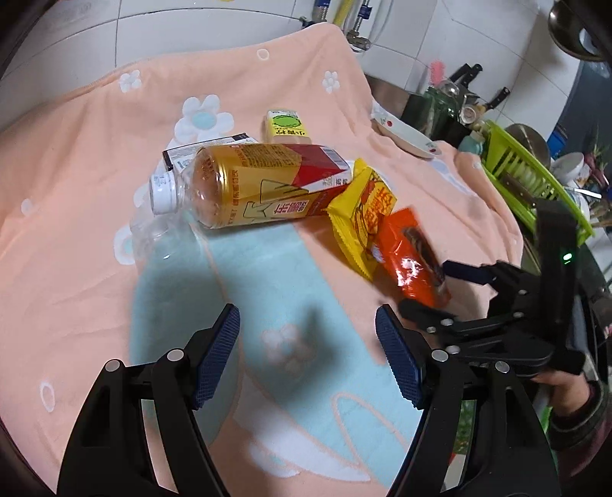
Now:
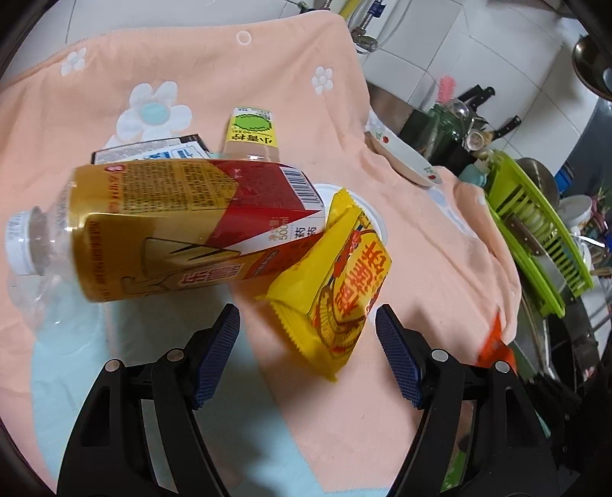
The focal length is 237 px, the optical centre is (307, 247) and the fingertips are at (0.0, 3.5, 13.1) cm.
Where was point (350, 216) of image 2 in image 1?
[366, 173]
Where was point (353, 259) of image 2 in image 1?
[371, 196]
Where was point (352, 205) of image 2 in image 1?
[367, 167]
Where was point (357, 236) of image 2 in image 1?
[372, 183]
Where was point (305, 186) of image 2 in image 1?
[336, 157]
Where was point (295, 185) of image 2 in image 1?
[330, 156]
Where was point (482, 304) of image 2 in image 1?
[482, 243]
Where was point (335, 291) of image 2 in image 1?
[363, 212]
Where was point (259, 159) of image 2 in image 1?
[304, 143]
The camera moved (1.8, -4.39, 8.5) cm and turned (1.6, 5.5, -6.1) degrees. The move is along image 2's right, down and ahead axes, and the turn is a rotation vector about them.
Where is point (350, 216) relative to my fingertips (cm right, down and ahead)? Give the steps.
Match in image 1: (366, 173)
Lens distortion: too large to triangulate
Depth by eye ≈ 14.0 cm
Right of the camera = (x - centre x) × depth / focal length = (350 - 307) × 14.0 / 237 = 2.5 cm
Down from the camera = (y - centre y) × depth / focal length = (216 - 247) × 14.0 / 237 = -1.8 cm
From the fingertips = (right, down, depth) - fingertips = (2.5, -1.8, 14.0) - (0.0, 3.5, 13.1) = (2.5, -5.3, 0.9) cm
Between the fingers? no
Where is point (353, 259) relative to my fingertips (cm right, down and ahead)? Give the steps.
Match in image 1: (371, 196)
Lens distortion: too large to triangulate
Depth by eye ≈ 13.6 cm
Right of the camera = (x - centre x) × depth / focal length = (353 - 307) × 13.6 / 237 = 2.6 cm
Down from the camera = (y - centre y) × depth / focal length = (259 - 247) × 13.6 / 237 = 0.7 cm
From the fingertips = (right, down, depth) - fingertips = (2.6, 0.7, 13.6) - (0.0, 3.5, 13.1) = (2.6, -2.8, 0.5) cm
Between the fingers? no
